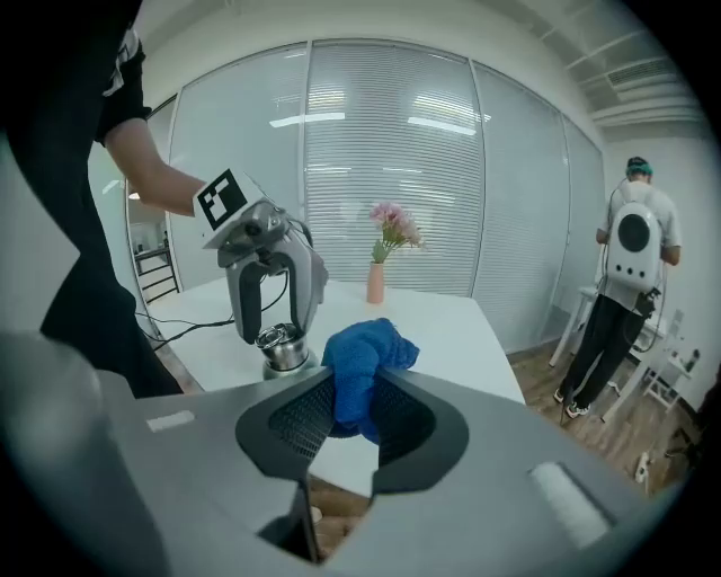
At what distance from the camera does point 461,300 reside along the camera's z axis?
1.765 feet

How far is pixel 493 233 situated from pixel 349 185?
92.1 centimetres

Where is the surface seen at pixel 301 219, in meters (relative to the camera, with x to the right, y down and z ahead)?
(-0.318, -0.350, 0.865)

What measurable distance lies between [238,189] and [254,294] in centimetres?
12.0

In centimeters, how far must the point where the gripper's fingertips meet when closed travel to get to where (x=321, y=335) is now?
28.6

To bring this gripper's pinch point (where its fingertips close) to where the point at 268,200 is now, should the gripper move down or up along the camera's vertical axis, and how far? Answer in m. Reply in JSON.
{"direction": "up", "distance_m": 0.141}

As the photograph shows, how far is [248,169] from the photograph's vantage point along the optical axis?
0.77 m

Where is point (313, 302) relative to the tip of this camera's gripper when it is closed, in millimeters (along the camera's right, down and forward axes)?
(-39, -34, 60)

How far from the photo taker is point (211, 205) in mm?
137

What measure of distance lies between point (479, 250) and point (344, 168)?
93.0 cm

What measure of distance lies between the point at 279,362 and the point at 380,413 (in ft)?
0.40

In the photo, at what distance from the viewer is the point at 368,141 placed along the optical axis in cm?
74.7

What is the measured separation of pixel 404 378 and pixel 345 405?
3.7cm

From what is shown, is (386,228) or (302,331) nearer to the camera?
(302,331)

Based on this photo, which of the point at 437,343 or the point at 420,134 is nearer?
the point at 437,343

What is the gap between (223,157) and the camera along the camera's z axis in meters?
0.72

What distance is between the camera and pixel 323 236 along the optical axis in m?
0.91

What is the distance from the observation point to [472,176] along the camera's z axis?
78.9cm

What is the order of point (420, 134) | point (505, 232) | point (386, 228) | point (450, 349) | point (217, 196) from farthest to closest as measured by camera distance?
point (505, 232) > point (420, 134) > point (386, 228) > point (450, 349) > point (217, 196)

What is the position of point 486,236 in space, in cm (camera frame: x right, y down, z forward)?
(78.0, -29.4, 89.0)

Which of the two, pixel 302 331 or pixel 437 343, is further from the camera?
pixel 437 343

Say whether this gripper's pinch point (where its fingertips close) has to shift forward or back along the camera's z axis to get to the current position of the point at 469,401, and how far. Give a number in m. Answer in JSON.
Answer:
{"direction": "back", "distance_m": 0.052}

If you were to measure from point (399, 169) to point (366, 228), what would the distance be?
368 millimetres

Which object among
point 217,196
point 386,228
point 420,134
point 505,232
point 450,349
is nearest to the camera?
point 217,196

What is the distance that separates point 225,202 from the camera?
0.14 meters

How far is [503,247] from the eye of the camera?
0.91m

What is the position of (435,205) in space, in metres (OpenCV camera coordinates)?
(0.423, -0.437, 0.858)
